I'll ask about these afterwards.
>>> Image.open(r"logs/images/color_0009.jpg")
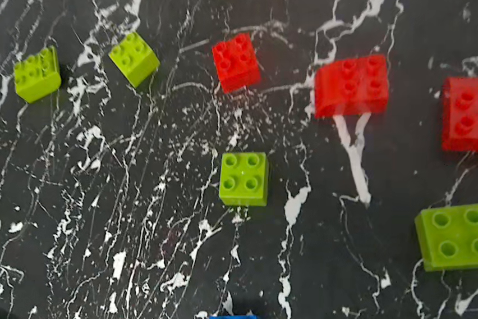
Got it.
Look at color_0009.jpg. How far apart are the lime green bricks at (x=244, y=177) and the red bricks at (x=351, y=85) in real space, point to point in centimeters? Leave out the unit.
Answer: 9.4
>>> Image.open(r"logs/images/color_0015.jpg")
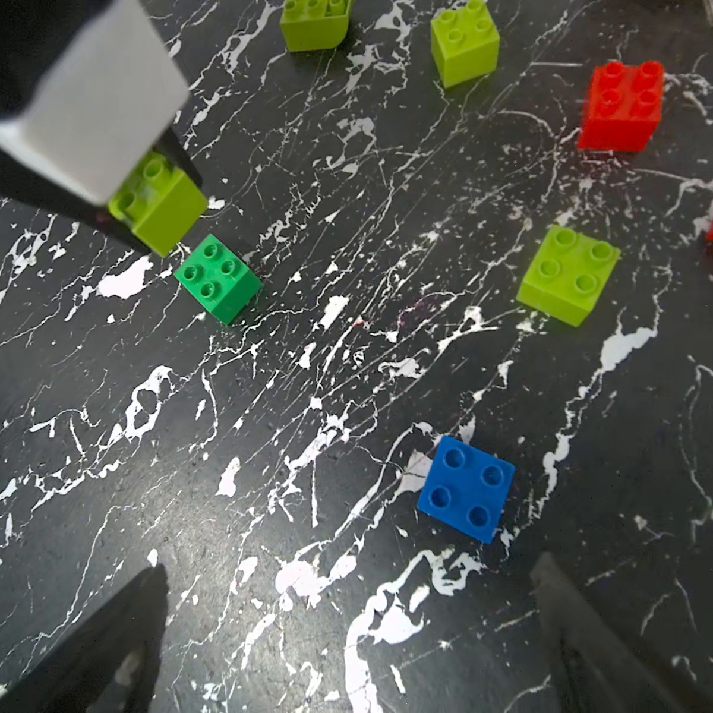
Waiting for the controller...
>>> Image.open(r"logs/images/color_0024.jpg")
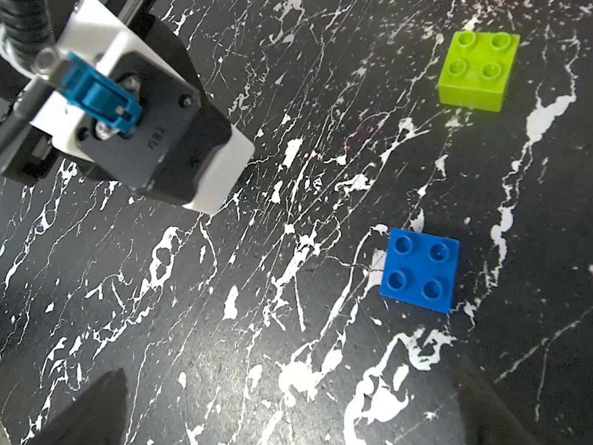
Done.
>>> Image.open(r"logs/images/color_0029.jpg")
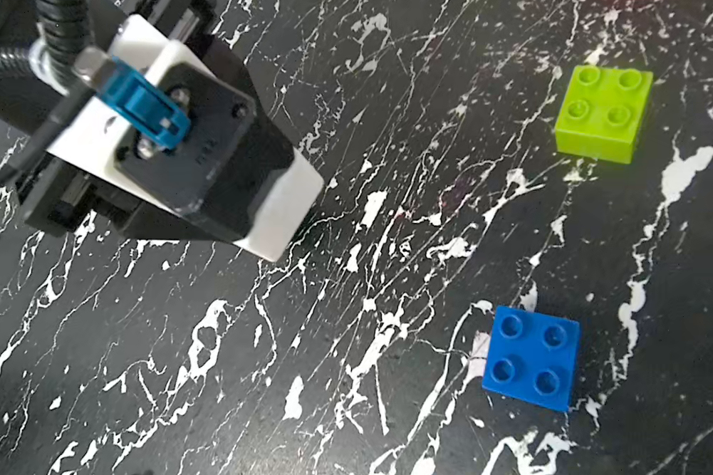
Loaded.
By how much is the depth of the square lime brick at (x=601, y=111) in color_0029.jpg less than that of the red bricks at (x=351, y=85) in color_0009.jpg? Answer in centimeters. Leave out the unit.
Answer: 5.7
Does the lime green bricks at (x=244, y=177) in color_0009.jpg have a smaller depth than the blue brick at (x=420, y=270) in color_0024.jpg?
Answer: no
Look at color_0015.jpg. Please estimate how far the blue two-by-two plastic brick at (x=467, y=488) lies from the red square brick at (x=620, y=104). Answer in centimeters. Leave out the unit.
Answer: 19.1
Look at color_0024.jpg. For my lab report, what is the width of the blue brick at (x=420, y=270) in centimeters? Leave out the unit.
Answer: 3.2
